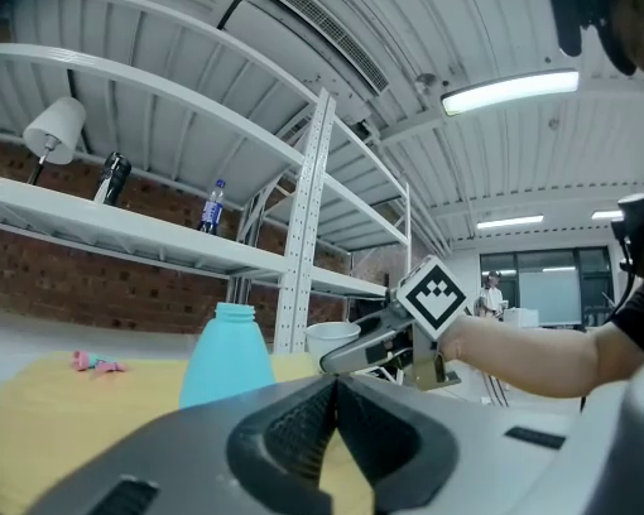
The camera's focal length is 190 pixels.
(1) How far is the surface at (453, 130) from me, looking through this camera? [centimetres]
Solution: That's 168.6 centimetres.
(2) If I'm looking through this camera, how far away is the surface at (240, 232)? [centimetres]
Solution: Approximately 109.4 centimetres.
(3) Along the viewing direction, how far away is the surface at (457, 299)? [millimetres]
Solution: The surface at (457, 299) sits about 172 millimetres away.
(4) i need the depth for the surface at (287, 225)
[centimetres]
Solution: I'd say 135.5 centimetres.
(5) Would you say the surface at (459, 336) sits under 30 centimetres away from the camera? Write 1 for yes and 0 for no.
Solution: 1
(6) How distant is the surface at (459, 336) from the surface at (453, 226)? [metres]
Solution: Straight line: 4.495 metres.
